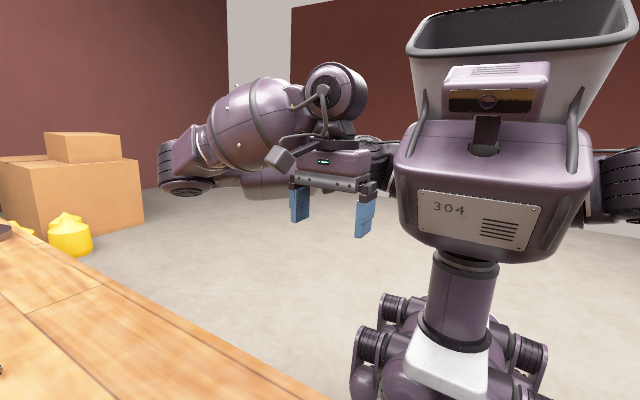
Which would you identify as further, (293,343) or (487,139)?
(293,343)

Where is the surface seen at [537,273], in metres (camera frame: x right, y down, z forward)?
(1.865, 0.630, 2.525)

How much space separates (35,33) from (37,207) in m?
2.398

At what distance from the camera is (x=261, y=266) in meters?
2.416

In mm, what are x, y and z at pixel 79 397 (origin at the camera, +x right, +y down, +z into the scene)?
(-289, 237, 353)

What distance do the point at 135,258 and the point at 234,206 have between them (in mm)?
1697

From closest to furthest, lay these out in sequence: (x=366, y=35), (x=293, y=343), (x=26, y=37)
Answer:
(x=293, y=343)
(x=26, y=37)
(x=366, y=35)

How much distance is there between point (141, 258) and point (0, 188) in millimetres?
1719

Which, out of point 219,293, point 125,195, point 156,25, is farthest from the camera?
point 156,25

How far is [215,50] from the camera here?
5.506 m

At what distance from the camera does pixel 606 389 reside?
139.3 cm

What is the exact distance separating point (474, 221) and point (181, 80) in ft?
18.343

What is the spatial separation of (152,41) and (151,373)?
543.8 cm

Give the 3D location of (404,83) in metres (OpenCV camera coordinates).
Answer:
(2.001, -2.759, 6.974)

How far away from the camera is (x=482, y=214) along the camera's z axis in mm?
544

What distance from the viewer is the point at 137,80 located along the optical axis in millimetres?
4421

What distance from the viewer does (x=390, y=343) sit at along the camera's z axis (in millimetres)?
836

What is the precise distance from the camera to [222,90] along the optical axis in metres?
5.792

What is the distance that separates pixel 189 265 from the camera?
237.6cm

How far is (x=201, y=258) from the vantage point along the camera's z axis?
98.59 inches

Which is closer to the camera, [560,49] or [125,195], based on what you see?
[560,49]

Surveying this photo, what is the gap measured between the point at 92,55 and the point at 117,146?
1919mm

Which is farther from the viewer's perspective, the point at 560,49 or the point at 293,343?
the point at 293,343
